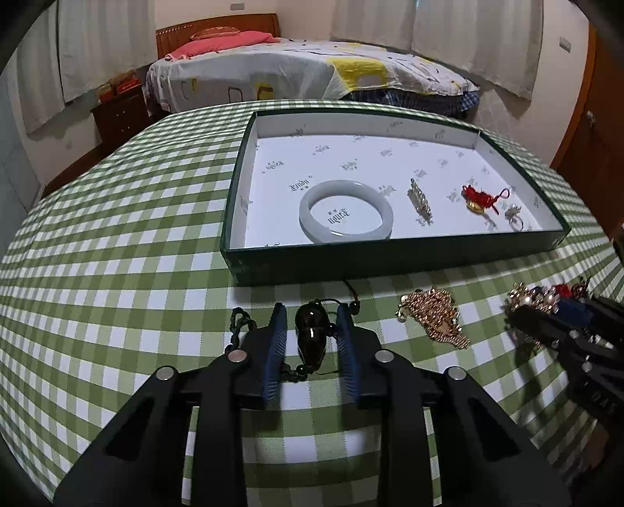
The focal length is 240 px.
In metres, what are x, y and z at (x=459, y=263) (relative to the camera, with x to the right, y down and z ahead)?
(0.105, 0.008, 0.148)

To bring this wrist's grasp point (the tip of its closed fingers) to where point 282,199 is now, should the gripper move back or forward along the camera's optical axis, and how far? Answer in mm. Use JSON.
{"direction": "forward", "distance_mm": 58}

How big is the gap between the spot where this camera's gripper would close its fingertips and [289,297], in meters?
0.02

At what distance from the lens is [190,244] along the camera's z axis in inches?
6.28

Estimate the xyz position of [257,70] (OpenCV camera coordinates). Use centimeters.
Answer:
(-15.9, -52.8, 54.0)

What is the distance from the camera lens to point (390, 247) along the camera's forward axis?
12.3 centimetres

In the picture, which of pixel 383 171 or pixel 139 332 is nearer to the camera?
pixel 139 332

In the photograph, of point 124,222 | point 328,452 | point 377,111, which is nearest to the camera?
point 328,452

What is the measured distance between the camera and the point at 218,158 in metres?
0.23

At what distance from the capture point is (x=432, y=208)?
190mm

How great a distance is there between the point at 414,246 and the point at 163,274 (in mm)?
160

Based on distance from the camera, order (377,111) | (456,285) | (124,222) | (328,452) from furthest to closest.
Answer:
(377,111), (124,222), (456,285), (328,452)

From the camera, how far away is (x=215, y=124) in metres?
0.35

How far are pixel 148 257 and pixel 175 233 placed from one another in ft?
0.10

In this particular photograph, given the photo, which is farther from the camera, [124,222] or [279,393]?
[124,222]

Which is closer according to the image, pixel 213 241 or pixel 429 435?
pixel 429 435

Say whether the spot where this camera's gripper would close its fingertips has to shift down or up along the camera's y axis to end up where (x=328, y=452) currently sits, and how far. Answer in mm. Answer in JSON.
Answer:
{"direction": "down", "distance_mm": 60}

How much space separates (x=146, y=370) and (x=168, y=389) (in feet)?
0.23

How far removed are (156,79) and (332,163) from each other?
195.4 cm

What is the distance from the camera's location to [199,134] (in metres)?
0.32

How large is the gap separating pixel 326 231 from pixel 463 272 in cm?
10.5

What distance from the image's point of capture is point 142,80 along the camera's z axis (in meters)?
1.29

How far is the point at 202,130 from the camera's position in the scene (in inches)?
13.18

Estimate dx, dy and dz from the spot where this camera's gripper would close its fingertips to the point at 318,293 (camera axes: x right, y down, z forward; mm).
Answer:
(4, -11, 9)

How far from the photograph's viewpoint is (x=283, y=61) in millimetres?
469

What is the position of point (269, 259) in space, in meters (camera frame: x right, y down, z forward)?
(-0.021, 0.004, 0.119)

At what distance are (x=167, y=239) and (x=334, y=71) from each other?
478 millimetres
